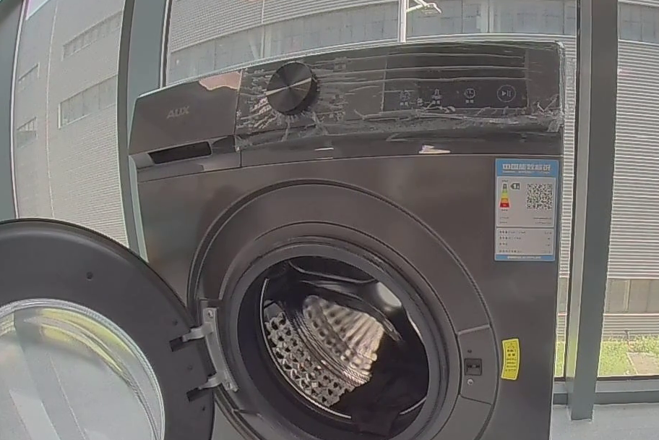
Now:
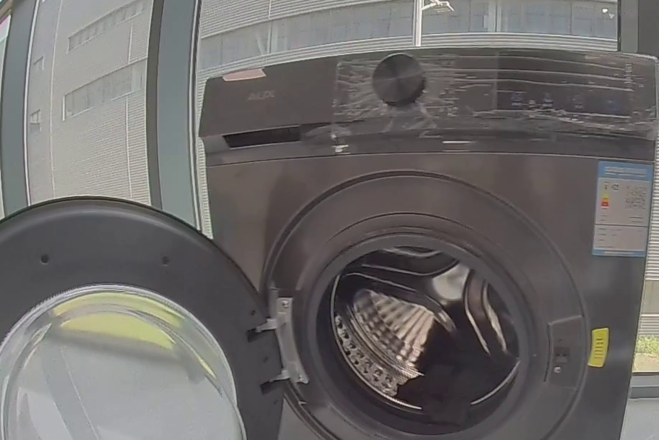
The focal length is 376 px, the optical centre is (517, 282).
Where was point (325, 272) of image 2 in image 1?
[240, 282]
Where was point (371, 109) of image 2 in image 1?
[267, 120]
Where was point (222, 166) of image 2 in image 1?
[149, 182]
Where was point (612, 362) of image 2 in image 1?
[527, 374]
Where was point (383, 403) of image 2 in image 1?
[313, 411]
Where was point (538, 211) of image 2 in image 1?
[435, 215]
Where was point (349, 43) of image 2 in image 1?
[306, 49]
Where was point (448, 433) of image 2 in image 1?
out of view
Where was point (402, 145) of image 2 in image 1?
[299, 154]
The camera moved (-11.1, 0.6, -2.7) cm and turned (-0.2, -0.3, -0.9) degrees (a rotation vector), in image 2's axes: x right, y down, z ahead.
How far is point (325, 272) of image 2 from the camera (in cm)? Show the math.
Same point in image 1: (240, 282)
Lens distortion: too large to triangulate
Estimated depth ≈ 45.5 cm
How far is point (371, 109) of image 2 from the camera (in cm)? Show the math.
Same point in image 1: (267, 120)
Lens distortion: too large to triangulate
Estimated depth ≈ 38.8 cm
